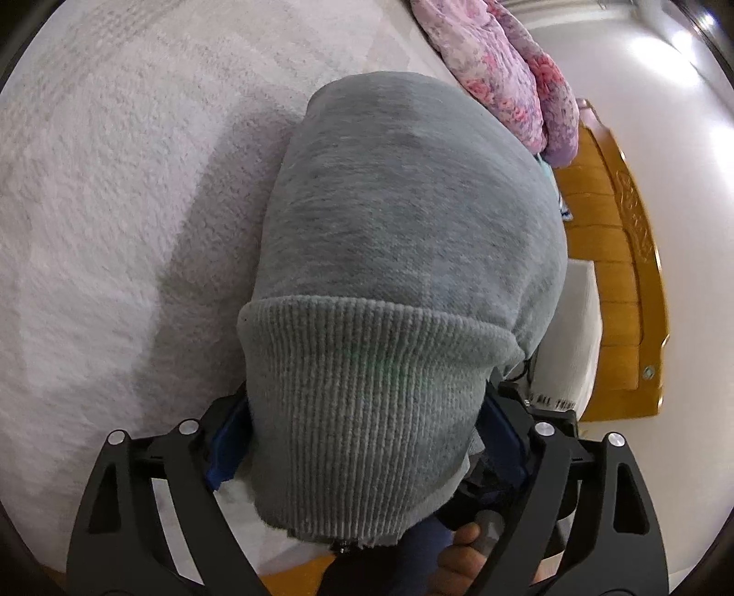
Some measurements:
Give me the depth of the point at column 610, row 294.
Roughly 87 centimeters from the viewpoint.
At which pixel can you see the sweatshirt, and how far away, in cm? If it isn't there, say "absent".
column 404, row 206, 8 centimeters
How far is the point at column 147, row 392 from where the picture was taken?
The camera is 8 centimeters from the point at column 147, row 392.
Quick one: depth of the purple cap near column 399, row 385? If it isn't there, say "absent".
absent
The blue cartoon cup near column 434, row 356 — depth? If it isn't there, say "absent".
absent
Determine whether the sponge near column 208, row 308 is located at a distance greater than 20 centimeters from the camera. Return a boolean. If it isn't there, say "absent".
absent
